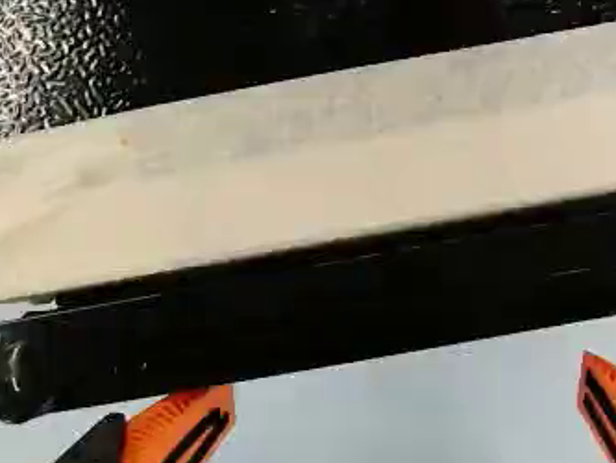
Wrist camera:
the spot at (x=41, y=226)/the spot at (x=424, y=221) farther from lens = spot at (x=41, y=226)
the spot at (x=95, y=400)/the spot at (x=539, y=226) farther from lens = spot at (x=95, y=400)
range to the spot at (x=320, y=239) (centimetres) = 14
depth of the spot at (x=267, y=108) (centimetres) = 14
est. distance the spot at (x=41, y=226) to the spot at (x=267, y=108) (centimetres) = 8
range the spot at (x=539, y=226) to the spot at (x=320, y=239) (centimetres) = 7
